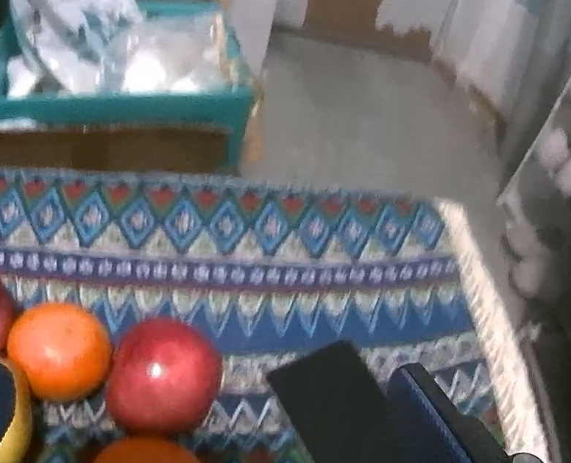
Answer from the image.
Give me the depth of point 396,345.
13 inches
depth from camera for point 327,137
46 inches
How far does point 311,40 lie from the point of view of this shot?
63 inches
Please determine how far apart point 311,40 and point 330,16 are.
5 inches
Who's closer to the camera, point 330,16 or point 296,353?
Point 296,353
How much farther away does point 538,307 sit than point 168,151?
15 inches
